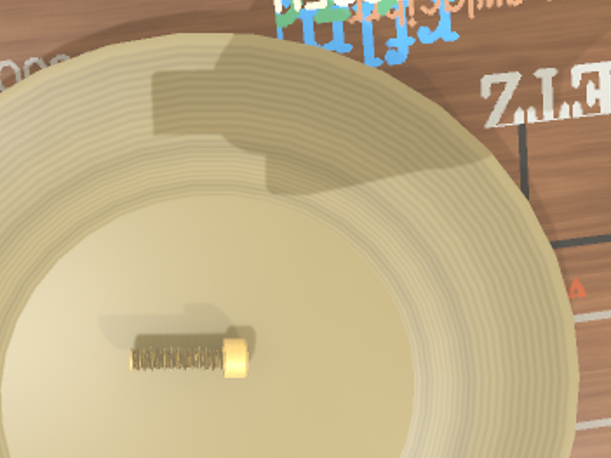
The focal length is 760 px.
Input: Camera distance of the point at (157,114)? Report lengths in mm. A rough figure will do.
Output: 223 mm
Input: Is the point at (437,415) less than 200 mm from the camera?
Output: No
Input: Guess how far the bolt at pixel (197,357) is from the lens. Report lengths in mm. A rough figure will do.
Output: 242 mm
